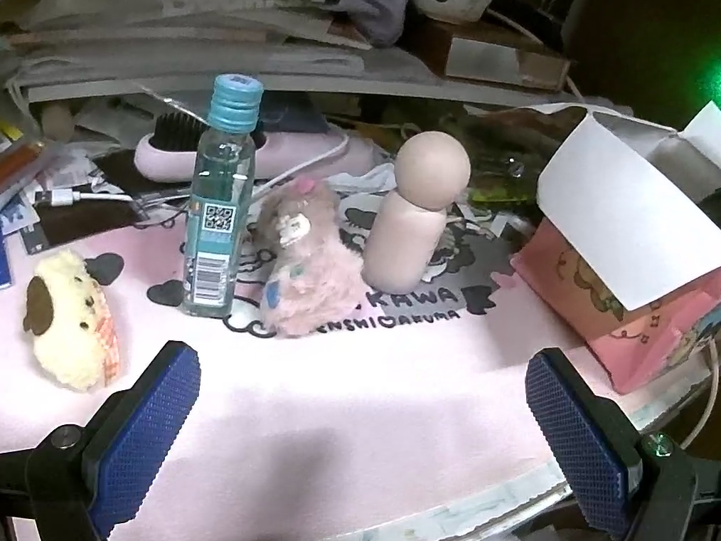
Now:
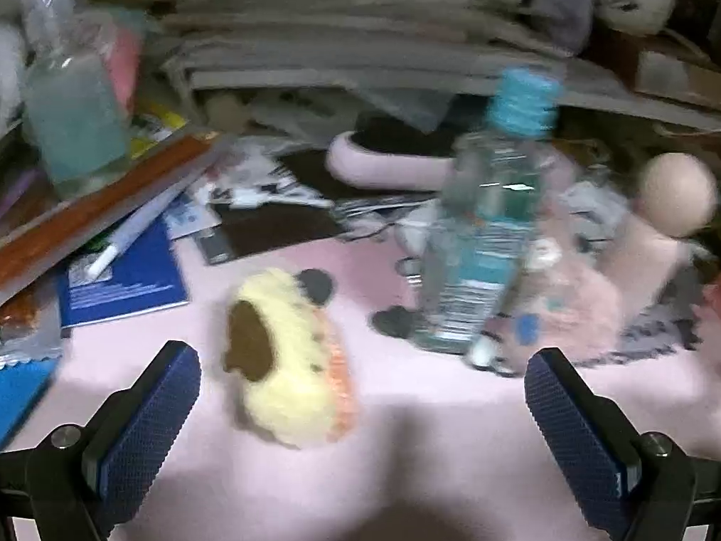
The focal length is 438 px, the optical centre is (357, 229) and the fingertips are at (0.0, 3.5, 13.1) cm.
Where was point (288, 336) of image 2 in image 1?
[66, 302]
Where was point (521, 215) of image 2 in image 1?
[227, 196]
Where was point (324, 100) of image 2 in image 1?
[145, 104]
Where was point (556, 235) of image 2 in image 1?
[311, 213]
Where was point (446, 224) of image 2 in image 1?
[190, 208]
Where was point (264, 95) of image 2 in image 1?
[92, 104]
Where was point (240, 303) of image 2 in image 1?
[34, 278]
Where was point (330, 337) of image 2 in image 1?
[99, 302]
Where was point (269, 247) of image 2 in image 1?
[78, 237]
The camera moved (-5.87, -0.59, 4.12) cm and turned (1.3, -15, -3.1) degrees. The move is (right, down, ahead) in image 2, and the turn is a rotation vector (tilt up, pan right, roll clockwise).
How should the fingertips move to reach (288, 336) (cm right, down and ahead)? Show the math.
Match in image 1: (66, 302)
Lens distortion: too large to triangulate
Depth by eye ≈ 13.7 cm
Right of the camera ≈ -2.2 cm
Down from the camera ≈ 3.5 cm
From the fingertips = (right, down, depth) - fingertips = (-2.2, 3.5, 13.7) - (0.0, 3.5, 13.1) = (-2.2, 0.0, 0.6) cm
Between the fingers? maybe
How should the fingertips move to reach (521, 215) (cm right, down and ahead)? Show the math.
Match in image 1: (227, 196)
Lens distortion: too large to triangulate
Depth by eye ≈ 13.8 cm
Right of the camera ≈ 5.4 cm
Down from the camera ≈ -0.5 cm
From the fingertips = (right, down, depth) - fingertips = (5.4, -0.5, 13.8) - (0.0, 3.5, 13.1) = (5.4, -4.0, 0.7) cm
Between the fingers? no
